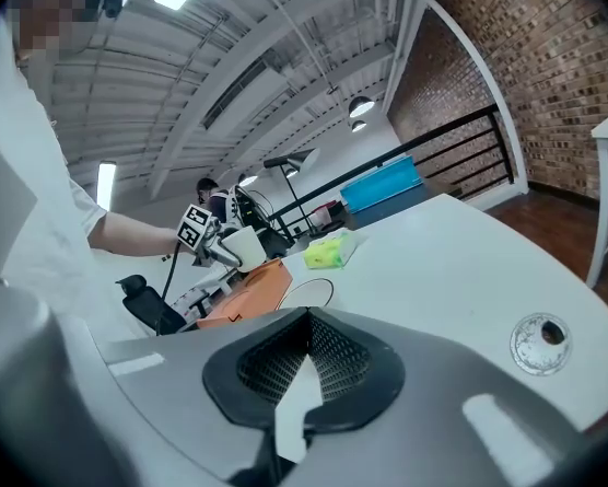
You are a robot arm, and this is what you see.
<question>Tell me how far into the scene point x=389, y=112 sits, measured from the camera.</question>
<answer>About 421.4 cm</answer>
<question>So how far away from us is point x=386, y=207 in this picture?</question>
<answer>About 64.7 cm</answer>
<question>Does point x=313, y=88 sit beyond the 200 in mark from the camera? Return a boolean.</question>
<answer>False</answer>
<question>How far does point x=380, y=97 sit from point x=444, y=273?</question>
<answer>About 642.1 cm</answer>
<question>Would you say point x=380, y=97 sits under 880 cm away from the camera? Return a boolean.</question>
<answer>True</answer>
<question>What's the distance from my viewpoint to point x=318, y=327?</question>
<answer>About 9.5 cm</answer>
